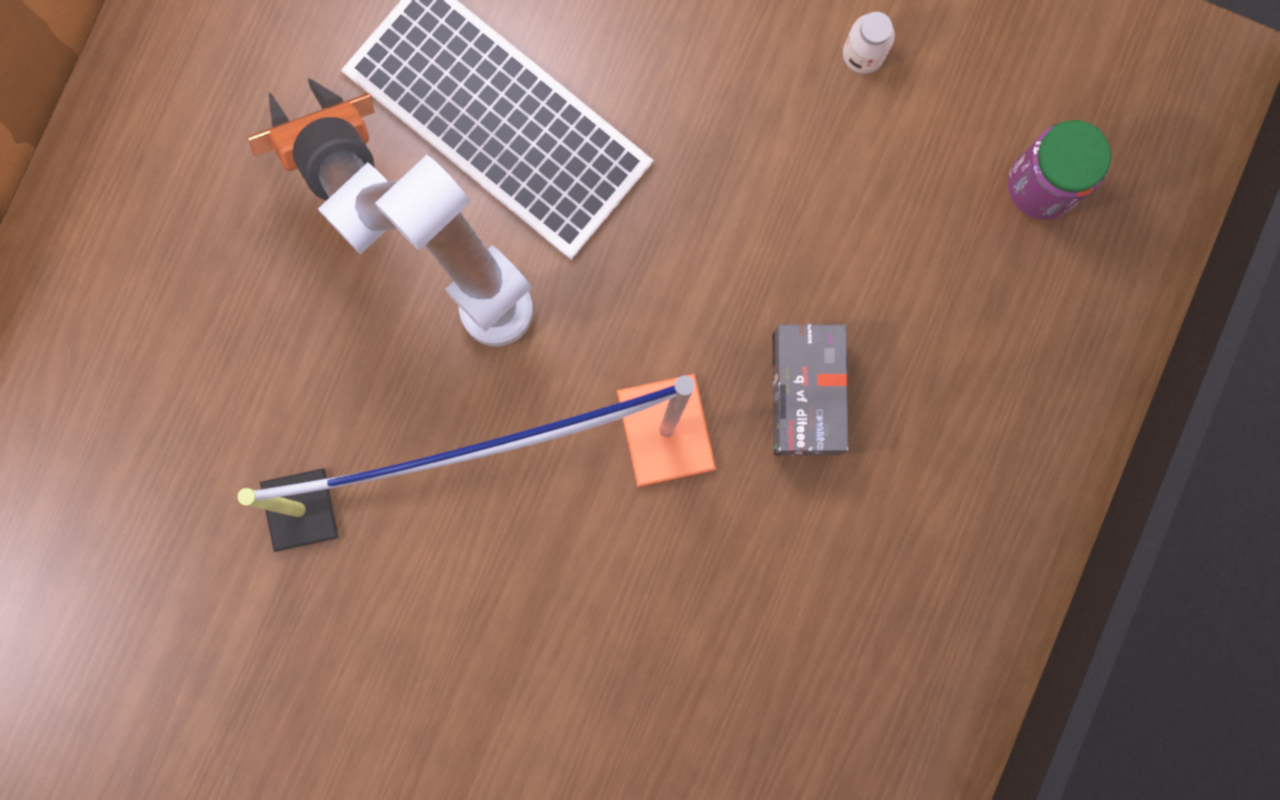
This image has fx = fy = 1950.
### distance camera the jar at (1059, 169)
Approx. 1.84 m.

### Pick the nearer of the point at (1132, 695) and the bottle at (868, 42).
The bottle at (868, 42).

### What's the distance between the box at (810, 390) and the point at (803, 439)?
Approx. 0.05 m.

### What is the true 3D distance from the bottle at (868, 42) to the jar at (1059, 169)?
Approx. 0.23 m.

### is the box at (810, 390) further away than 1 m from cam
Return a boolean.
True

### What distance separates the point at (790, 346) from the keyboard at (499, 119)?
Approx. 0.37 m.

